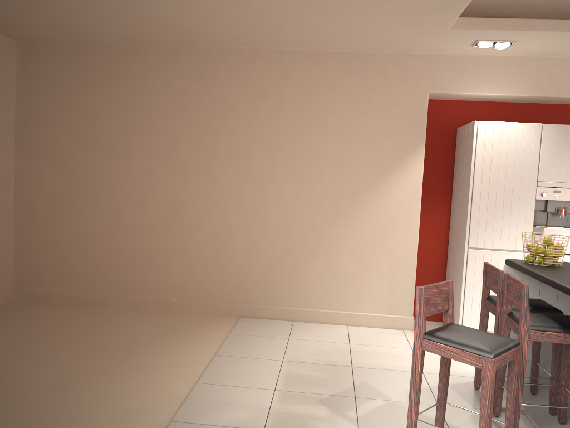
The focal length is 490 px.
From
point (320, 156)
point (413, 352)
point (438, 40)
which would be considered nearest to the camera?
point (413, 352)

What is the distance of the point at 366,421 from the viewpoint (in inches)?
131

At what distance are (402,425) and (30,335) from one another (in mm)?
3500

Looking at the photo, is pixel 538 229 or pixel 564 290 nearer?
pixel 564 290

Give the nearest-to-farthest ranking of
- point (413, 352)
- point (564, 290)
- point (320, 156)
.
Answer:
point (413, 352) < point (564, 290) < point (320, 156)

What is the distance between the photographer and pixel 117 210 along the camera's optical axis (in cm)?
569

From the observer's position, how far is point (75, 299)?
5786mm

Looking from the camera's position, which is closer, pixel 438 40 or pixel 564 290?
pixel 564 290

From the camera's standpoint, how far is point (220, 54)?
5.47 metres

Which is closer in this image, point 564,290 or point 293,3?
point 564,290

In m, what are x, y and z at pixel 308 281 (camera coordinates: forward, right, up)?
(5.53, 0.27, -0.78)

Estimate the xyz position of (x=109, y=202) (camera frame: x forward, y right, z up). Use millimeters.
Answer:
(5696, -2027, 98)

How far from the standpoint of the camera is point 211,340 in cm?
481

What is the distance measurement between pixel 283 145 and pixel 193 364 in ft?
8.24

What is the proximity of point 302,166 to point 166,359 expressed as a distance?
8.04 feet

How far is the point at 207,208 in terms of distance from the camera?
5591mm

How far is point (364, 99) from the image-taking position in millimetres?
5349

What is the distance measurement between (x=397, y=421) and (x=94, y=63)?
4.83 m

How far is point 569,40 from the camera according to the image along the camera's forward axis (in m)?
4.57

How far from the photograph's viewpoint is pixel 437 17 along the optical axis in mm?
4132

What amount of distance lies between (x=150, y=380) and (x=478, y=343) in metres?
2.47

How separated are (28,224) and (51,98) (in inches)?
59.1

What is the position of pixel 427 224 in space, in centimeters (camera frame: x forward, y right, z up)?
(579, 168, -16)
